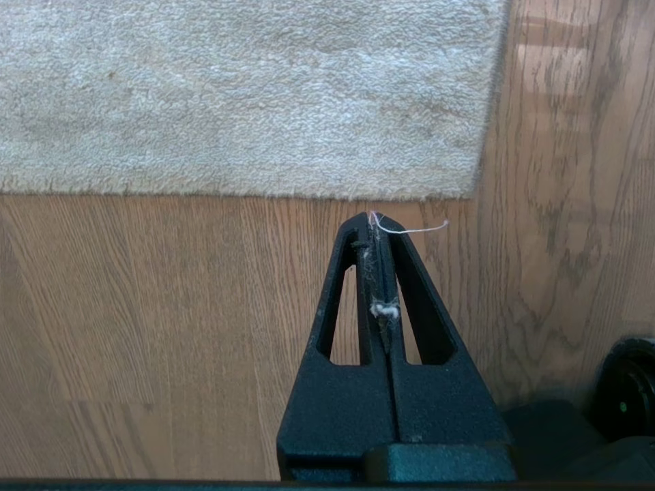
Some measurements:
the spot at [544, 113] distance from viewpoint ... 15.9 in
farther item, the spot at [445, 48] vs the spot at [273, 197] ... The spot at [273, 197]
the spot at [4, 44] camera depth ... 15.7 in
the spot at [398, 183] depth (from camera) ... 16.4 in
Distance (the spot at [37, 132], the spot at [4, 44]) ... 3.1 in
